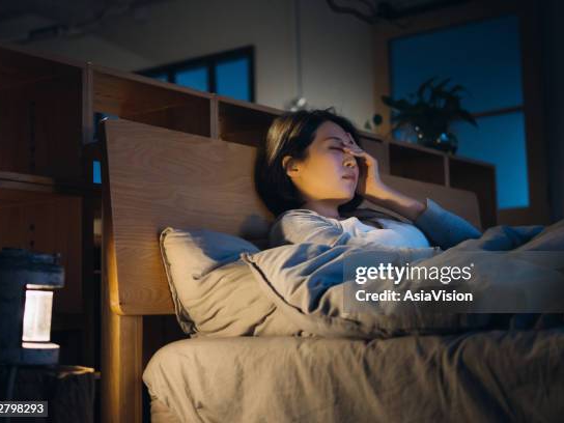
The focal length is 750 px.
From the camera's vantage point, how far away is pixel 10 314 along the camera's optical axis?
1.35 meters

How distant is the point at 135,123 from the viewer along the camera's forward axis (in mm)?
1737

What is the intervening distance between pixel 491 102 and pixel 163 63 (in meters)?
2.72

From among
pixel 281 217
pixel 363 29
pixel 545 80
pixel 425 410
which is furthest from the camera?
pixel 363 29

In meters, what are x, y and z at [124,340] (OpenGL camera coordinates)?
(-0.33, -0.27, -1.60)

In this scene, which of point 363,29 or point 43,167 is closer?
point 43,167

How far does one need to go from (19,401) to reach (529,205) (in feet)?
11.4

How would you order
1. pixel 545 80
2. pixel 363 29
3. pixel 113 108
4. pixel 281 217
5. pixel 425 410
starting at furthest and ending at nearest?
pixel 363 29 → pixel 545 80 → pixel 113 108 → pixel 281 217 → pixel 425 410

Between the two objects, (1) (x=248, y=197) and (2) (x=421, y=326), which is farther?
(1) (x=248, y=197)

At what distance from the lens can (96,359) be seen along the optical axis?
2002 mm

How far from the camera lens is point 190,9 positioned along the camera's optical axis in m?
5.58

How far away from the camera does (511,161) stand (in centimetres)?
443

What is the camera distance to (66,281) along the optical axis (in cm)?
186

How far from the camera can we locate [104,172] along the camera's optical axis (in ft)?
5.46

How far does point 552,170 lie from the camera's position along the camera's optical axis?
13.8 feet

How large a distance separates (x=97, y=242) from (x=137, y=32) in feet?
13.5

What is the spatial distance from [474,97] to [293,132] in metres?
2.86

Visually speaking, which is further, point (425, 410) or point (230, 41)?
point (230, 41)

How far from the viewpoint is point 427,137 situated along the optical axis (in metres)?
3.58

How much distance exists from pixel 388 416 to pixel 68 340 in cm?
105

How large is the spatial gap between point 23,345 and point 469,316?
0.79 metres

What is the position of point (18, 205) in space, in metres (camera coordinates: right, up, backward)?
(-0.69, 0.01, -1.97)

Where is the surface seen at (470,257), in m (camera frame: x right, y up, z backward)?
(0.30, -0.07, -1.20)
